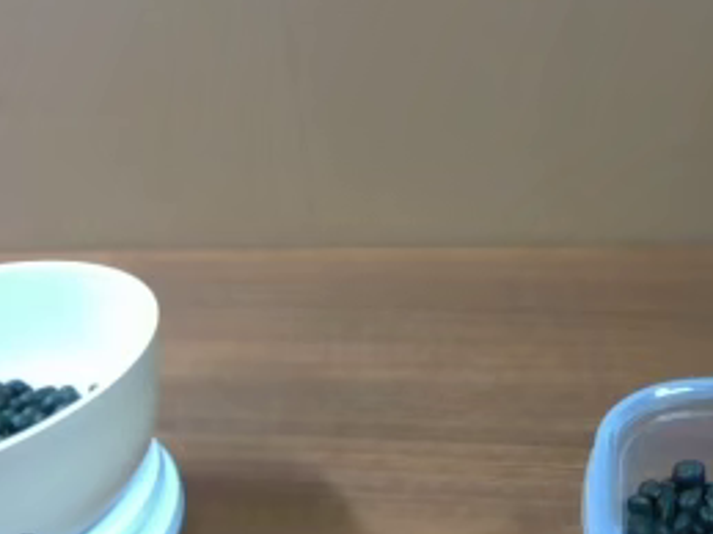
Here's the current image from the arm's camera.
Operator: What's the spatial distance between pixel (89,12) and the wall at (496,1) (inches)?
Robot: Around 11in
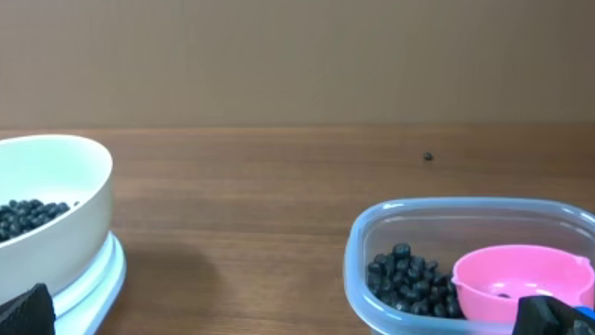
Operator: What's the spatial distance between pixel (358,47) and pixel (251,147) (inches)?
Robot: Around 7in
